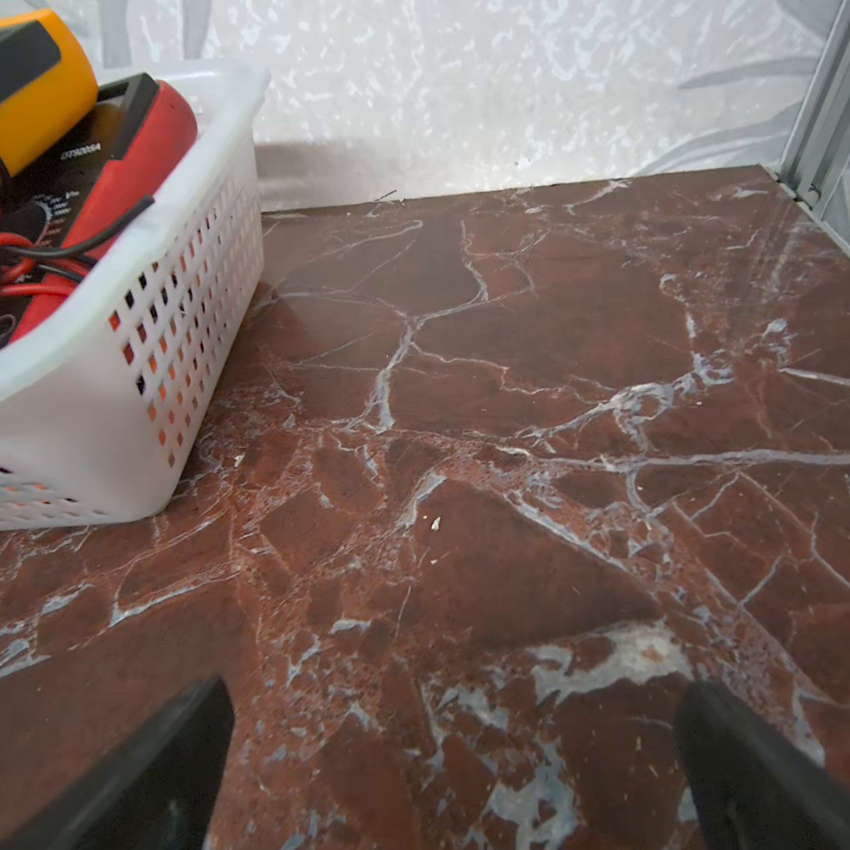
The horizontal offset in the image from the tool tip to the basket at (52, 435) is 12.2 centimeters to the left.
The approach depth from the fingertips to the basket at (52, 435) is about 6.6 centimeters.
